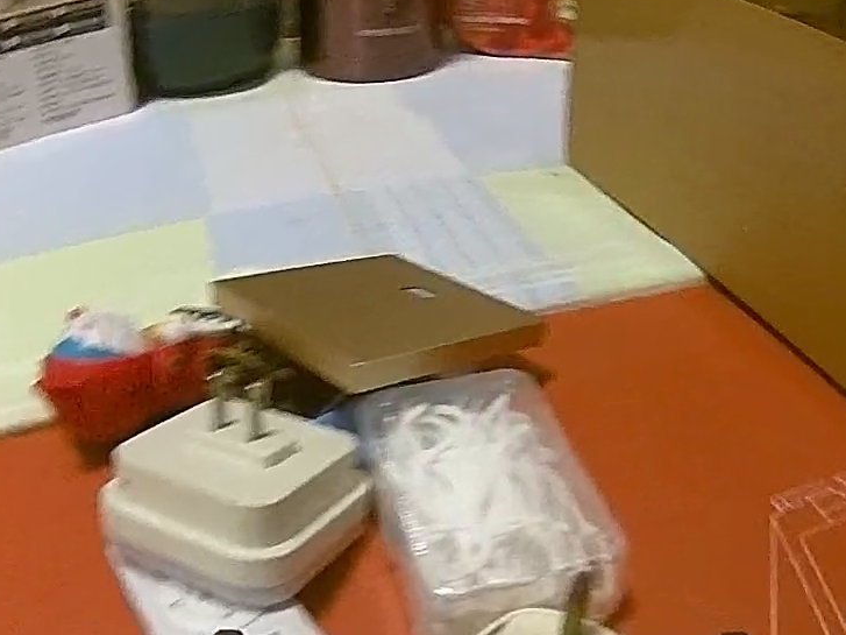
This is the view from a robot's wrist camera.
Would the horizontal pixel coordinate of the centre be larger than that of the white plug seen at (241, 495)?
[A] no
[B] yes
B
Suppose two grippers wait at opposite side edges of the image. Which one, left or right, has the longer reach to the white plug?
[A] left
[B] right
B
